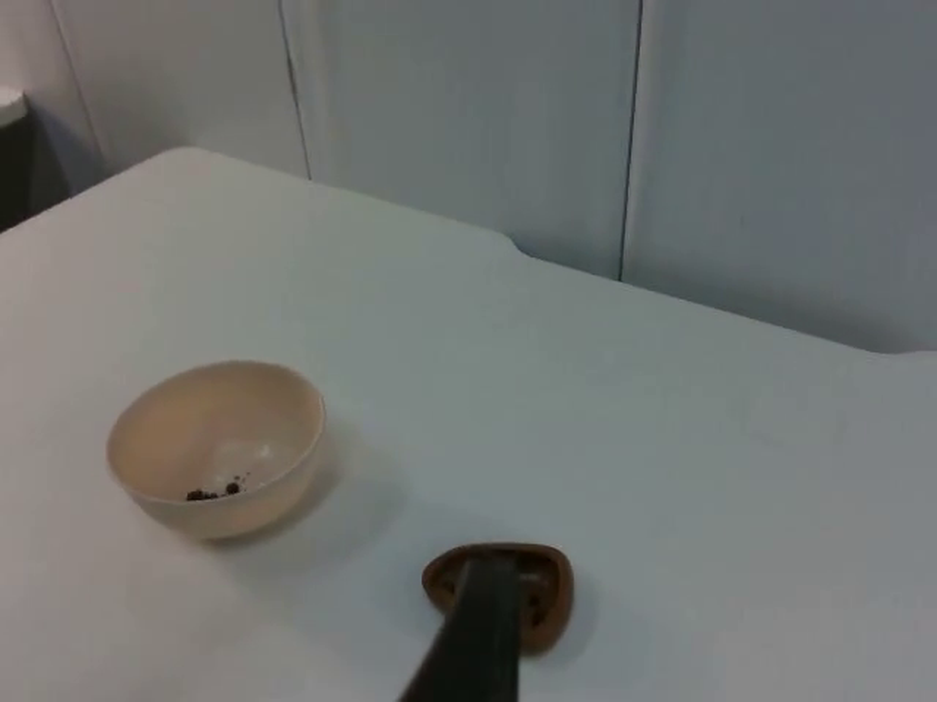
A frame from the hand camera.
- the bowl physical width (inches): 5
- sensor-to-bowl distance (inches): 26
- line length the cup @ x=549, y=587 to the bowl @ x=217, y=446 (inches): 11
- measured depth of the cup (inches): 21
